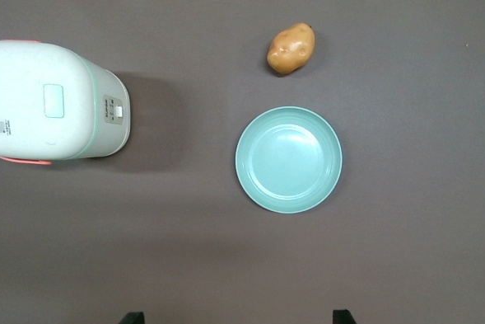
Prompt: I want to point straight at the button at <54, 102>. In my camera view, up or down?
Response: Up.

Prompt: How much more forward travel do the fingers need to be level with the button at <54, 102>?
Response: 0.296 metres.

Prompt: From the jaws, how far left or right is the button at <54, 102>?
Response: Left by 0.276 metres.

